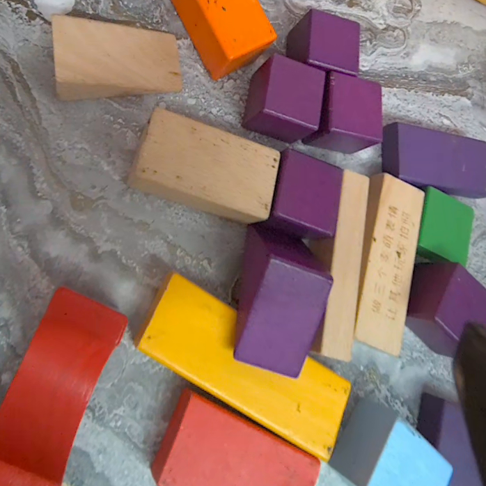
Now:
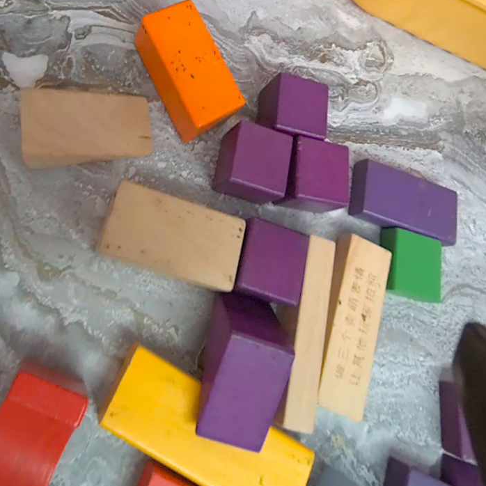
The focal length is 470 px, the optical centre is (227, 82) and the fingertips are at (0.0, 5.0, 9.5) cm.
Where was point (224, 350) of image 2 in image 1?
[261, 278]
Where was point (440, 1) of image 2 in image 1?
out of view
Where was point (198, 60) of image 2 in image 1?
out of view
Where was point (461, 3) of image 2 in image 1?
out of view
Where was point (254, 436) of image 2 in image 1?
[291, 362]
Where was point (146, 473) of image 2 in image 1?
[183, 397]
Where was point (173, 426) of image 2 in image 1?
[210, 350]
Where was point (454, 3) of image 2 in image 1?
out of view
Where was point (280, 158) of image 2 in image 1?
[313, 92]
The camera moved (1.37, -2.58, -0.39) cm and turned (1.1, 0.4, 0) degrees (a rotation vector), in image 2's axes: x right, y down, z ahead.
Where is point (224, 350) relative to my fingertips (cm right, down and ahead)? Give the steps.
Same point in image 1: (261, 278)
Lens distortion: small
With the camera's turn undone = (261, 278) rotated by (-1.1, -0.4, 0) degrees = (258, 289)
Shift in y = 289 - 350 = -61 px
Pixels from centre = 289 - 82 = 207 px
Depth = (focal length * move down - pixels from centre * move ahead) / shift = (470 * (-2.58) - 207 * (-0.39)) / (-61) = (-1212.6 - (-80.73)) / (-61) = -1131.87 / (-61) = 18.6 cm
Right of the camera: about -0.1 cm
Down from the camera: about 10.0 cm
Offset = (right, down, depth) - fingertips = (-0.1, 10.0, 18.6) - (0.0, 5.0, 9.5) = (-0.1, 5.0, 9.1) cm
Between the fingers? no
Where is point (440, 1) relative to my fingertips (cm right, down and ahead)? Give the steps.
Same point in image 1: out of view, so can't triangulate
Depth: about 27.1 cm
Right of the camera: about 12.3 cm
Down from the camera: about -4.4 cm
Offset = (right, down, depth) - fingertips = (12.3, -4.4, 27.1) - (0.0, 5.0, 9.5) = (12.3, -9.4, 17.6) cm
Between the fingers? no
